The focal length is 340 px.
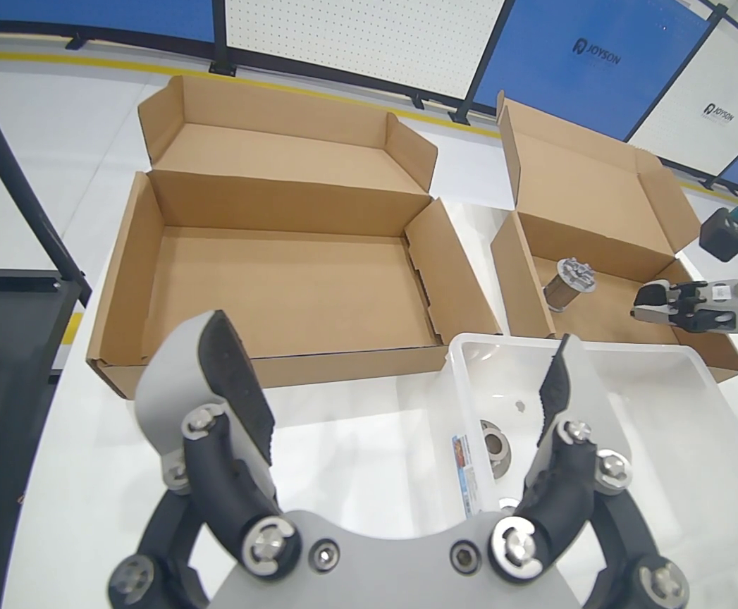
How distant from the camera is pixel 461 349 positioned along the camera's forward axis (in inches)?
10.14

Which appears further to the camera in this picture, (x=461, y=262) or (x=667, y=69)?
(x=667, y=69)

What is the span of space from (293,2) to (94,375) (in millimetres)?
1933

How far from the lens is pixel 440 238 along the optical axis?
39.7 centimetres

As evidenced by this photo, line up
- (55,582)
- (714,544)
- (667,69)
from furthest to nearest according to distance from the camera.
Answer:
(667,69), (714,544), (55,582)

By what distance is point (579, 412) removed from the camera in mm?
82

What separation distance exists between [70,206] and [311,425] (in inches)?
51.02

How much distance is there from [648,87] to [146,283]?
112.91 inches

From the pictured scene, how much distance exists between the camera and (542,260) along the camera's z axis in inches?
20.25

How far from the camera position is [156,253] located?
0.350 meters

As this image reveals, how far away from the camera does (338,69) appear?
179.8cm

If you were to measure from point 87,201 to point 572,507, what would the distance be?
149.1 cm

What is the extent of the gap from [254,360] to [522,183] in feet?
1.496

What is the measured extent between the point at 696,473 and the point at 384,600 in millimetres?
433

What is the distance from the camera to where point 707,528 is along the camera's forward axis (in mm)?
283

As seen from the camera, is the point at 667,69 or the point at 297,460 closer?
the point at 297,460

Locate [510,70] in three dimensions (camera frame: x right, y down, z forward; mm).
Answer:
(785, -1306, 1854)

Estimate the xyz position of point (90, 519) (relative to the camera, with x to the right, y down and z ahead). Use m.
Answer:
(-0.197, 0.151, 0.224)

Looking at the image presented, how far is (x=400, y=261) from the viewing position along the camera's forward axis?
43.9 cm

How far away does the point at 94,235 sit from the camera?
1058 millimetres

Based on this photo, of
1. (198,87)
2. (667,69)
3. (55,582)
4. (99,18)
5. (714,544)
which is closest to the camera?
(55,582)

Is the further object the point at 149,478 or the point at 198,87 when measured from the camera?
the point at 198,87

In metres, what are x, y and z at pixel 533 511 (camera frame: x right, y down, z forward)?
(0.033, 0.041, 0.063)
